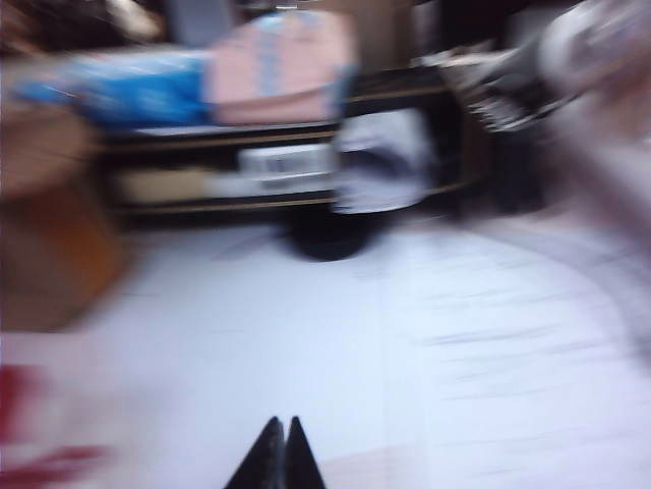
How far is it from point (245, 256) over to point (115, 76)? Answer in inches. -> 8.3
i need the depth for point (290, 312)
Answer in inches. -> 14.7
If I'm looking through this camera, how far away is point (595, 397)? Answer in inches. -> 10.7
Checking: how far is point (595, 397) from point (532, 379)? Answer in inches. -> 1.4
